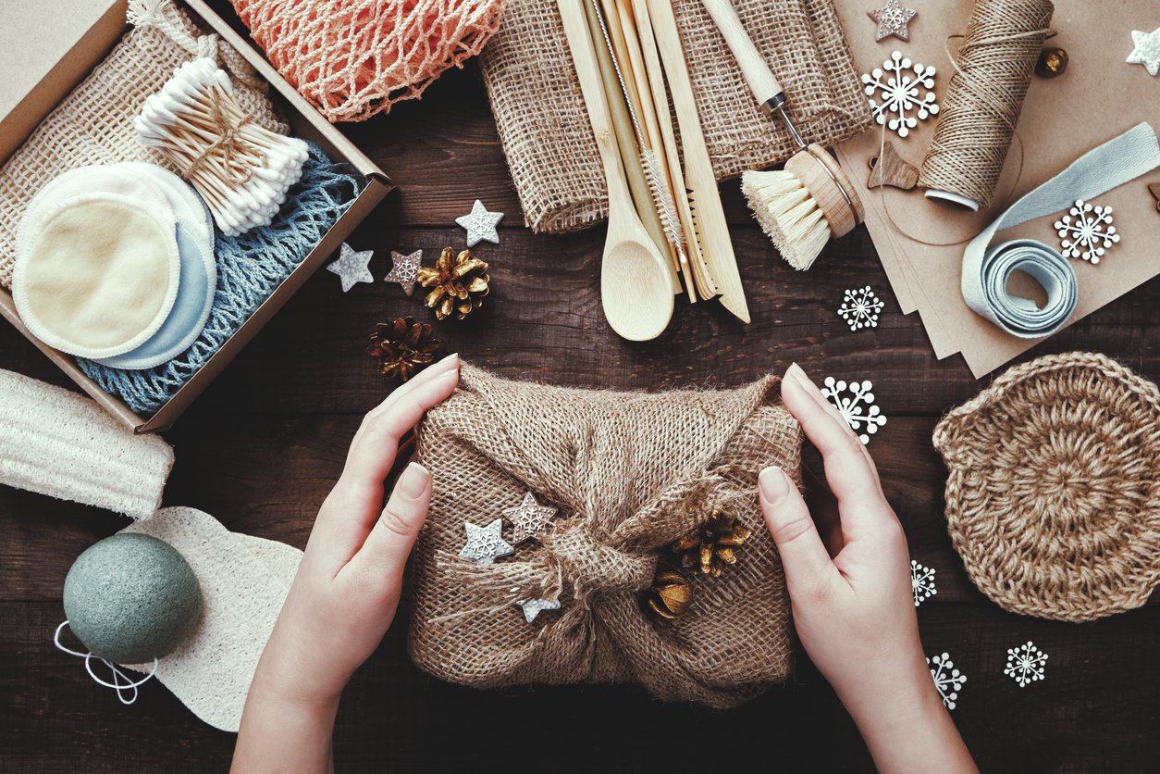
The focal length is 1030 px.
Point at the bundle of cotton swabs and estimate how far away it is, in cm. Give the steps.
Position in the image: (220, 146)
Opposite edges: (165, 86), (277, 214)
Size in pixels = √((277 − 165)² + (214 − 86)²) = 170 px
Physical size ≈ 7.9 cm
Distance from the camera = focal length × physical size / size in pixels = 1030 × 7.9 / 170 = 47.9 cm
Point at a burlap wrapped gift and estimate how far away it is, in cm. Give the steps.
Position in the image: (601, 536)
Opposite edges: (424, 530), (775, 550)
Size in pixels = √((775 − 424)² + (550 − 530)²) = 352 px
Physical size ≈ 14.7 cm
Distance from the camera = focal length × physical size / size in pixels = 1030 × 14.7 / 352 = 43.0 cm
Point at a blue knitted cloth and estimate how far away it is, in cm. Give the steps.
Position in the image: (243, 279)
Opposite edges: (128, 404), (351, 168)
Size in pixels = √((351 − 128)² + (404 − 168)²) = 325 px
Physical size ≈ 15.5 cm
Distance from the camera = focal length × physical size / size in pixels = 1030 × 15.5 / 325 = 49.1 cm
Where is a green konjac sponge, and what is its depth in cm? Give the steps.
Position in the image: (131, 599)
Opposite edges: (64, 592), (201, 605)
Size in pixels = √((201 − 64)² + (605 − 592)²) = 138 px
Physical size ≈ 6.8 cm
Distance from the camera = focal length × physical size / size in pixels = 1030 × 6.8 / 138 = 50.8 cm
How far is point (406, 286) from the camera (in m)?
0.534
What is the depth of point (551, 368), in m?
0.537
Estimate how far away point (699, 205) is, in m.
0.524
